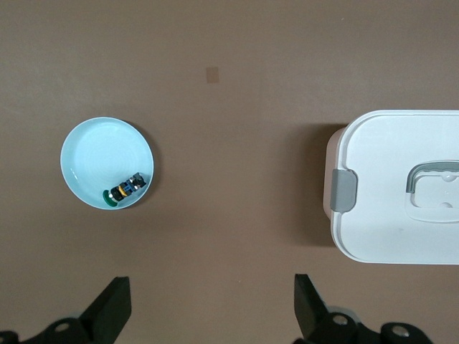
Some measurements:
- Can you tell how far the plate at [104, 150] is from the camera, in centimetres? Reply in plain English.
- The distance from the camera to the plate at [104, 150] is 56.0 centimetres.
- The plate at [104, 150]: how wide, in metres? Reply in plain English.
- In reality, the plate at [104, 150] is 0.188 metres wide.
